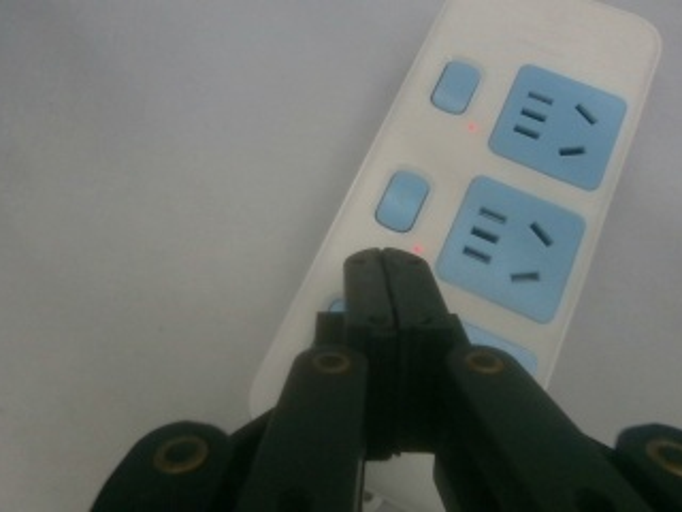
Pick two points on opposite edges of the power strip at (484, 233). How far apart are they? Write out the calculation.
Physical size ≈ 6.9 cm
Endpoints: (362, 173), (581, 282)
Size in the image = sqrt((581 - 362)^2 + (282 - 173)^2) = 245 px
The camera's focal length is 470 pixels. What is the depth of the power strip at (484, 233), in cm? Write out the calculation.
Depth = focal length * physical size / size in the image = 470 * 6.9 / 245 = 13.2 cm
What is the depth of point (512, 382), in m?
0.066
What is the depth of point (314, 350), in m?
0.074
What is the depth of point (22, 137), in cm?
17.5
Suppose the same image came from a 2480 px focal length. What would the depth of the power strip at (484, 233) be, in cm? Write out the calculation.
Depth = focal length * physical size / size in the image = 2480 * 6.9 / 245 = 69.8 cm
